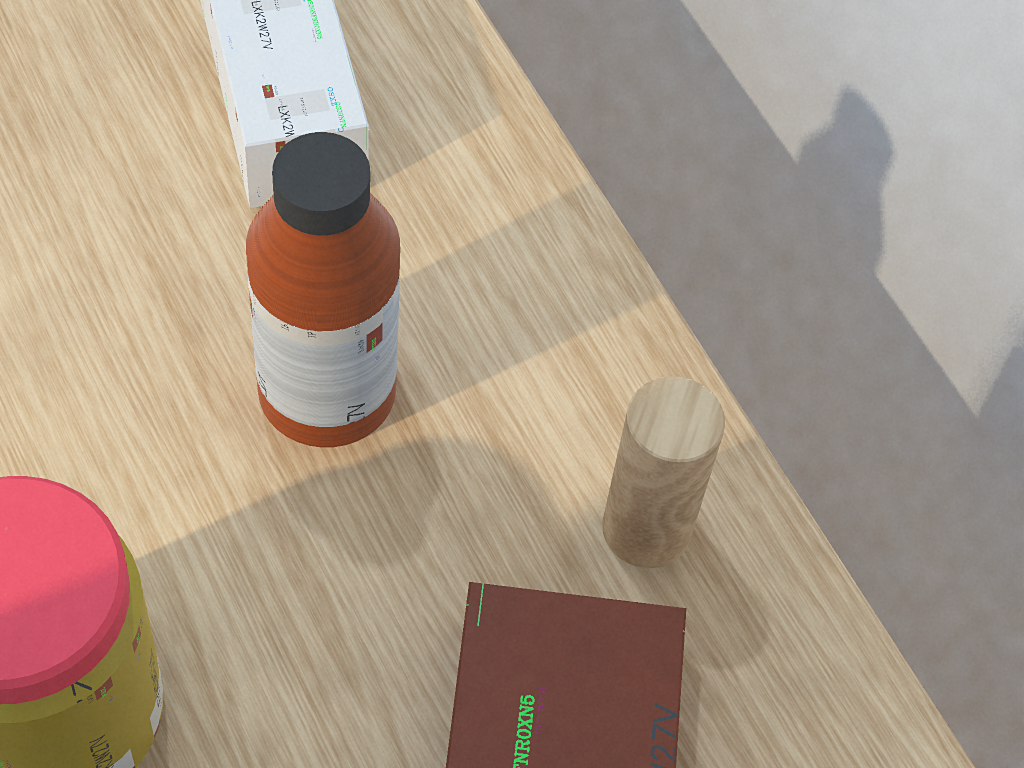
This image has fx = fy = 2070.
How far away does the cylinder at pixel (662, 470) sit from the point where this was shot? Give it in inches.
25.8 in.
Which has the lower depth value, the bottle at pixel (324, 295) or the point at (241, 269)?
The bottle at pixel (324, 295).
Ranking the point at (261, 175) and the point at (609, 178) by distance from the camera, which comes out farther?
The point at (609, 178).
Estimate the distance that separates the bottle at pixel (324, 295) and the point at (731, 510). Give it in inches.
6.8 in.
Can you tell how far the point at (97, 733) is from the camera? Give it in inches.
24.3 in.
